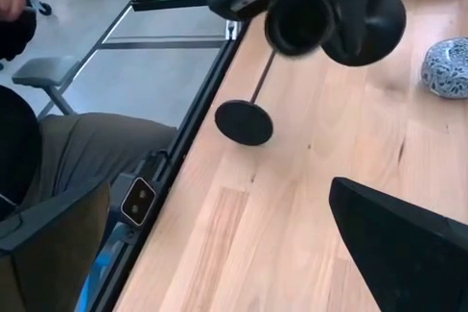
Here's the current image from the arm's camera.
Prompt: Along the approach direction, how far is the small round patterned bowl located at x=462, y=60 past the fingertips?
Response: ~21.5cm

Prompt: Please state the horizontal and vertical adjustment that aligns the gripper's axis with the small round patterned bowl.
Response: 25.3cm to the right, 1.9cm up

